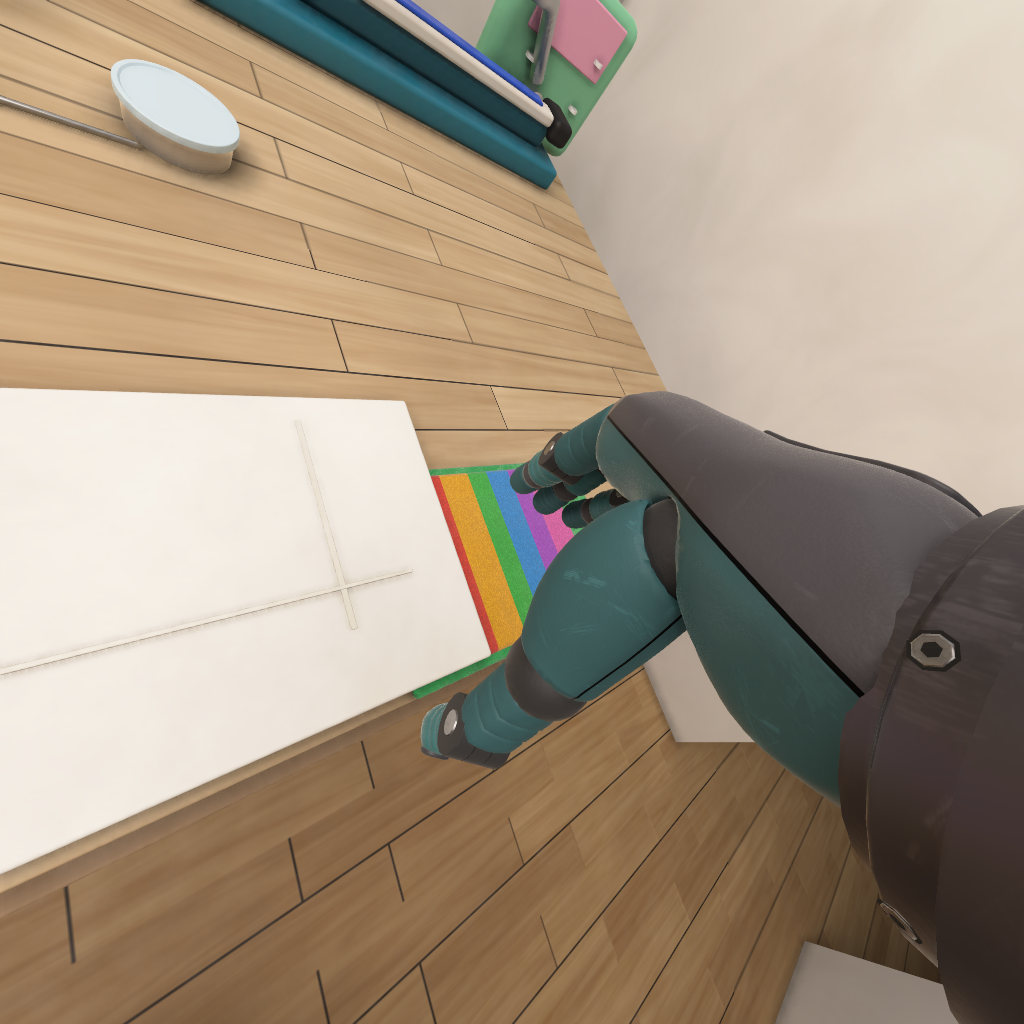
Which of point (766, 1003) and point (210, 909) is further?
point (766, 1003)

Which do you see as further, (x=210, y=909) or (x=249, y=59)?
(x=210, y=909)

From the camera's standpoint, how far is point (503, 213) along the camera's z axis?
917mm

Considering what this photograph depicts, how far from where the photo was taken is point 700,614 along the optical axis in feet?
0.221

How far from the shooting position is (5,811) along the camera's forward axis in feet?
0.790

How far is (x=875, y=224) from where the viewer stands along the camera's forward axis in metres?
1.035

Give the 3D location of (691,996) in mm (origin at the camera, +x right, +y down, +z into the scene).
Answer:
(534, 1441, 1253)

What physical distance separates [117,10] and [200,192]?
0.290 meters

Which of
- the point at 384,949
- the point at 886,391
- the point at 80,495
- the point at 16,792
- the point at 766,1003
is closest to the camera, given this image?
the point at 16,792

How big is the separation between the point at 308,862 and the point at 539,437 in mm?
994

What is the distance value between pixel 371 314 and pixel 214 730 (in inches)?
19.86

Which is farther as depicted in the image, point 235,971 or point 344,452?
point 235,971

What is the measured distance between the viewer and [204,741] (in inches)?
11.74

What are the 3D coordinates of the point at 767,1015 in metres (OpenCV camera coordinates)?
(0.836, 1.648, 1.379)

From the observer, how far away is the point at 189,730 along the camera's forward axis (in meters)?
0.296

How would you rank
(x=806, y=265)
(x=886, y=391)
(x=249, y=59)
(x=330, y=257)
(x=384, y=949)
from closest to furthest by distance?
(x=330, y=257)
(x=249, y=59)
(x=384, y=949)
(x=886, y=391)
(x=806, y=265)

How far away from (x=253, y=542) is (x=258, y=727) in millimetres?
148

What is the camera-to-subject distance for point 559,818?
1.237m

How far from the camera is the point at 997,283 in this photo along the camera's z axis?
90.5 cm

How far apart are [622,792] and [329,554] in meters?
1.446

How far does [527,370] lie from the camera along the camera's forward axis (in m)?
0.733

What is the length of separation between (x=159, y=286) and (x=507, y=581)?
47.3cm

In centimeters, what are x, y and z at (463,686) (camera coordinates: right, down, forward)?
(-5.8, 20.8, 50.2)
